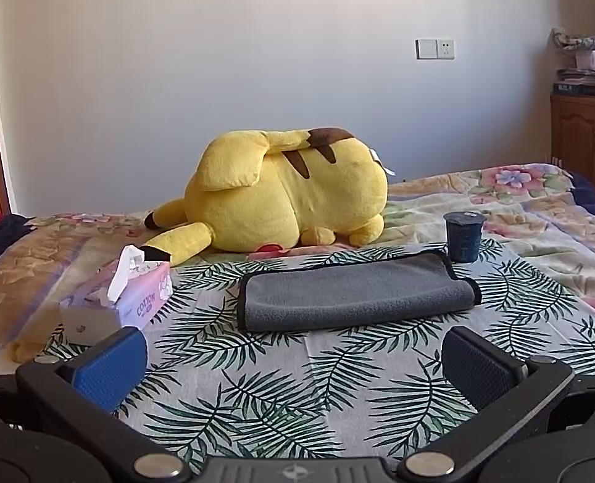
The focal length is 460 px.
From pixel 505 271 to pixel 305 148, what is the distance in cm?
43.4

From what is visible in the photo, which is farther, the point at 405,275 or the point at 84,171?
the point at 84,171

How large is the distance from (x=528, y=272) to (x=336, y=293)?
29.4cm

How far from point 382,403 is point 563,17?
6.971ft

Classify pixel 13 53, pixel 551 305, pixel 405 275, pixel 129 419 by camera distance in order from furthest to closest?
1. pixel 13 53
2. pixel 405 275
3. pixel 551 305
4. pixel 129 419

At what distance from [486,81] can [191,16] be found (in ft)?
4.186

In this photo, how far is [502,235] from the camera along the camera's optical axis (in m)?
0.827

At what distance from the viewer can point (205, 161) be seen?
2.624ft

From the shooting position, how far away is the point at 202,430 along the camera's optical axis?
0.368m

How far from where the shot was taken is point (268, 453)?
1.070 feet

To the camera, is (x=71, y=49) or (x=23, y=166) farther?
(x=23, y=166)

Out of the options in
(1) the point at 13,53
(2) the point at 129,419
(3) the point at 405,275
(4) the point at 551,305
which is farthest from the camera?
(1) the point at 13,53

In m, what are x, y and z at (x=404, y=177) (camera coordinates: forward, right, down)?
(1.922, 0.458, -0.273)

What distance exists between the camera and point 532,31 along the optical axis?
1.730 metres

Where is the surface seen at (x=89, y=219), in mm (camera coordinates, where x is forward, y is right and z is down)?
(1047, -510, -50)

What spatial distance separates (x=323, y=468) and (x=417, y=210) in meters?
1.001

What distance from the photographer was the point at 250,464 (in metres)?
0.062

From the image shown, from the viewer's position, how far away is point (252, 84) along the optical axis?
69.14 inches

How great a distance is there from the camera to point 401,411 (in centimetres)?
37.2

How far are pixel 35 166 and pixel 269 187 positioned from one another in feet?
4.866

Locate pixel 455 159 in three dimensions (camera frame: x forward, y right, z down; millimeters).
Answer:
(1908, 690, -355)

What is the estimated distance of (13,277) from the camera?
2.238 ft

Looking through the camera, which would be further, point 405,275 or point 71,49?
point 71,49
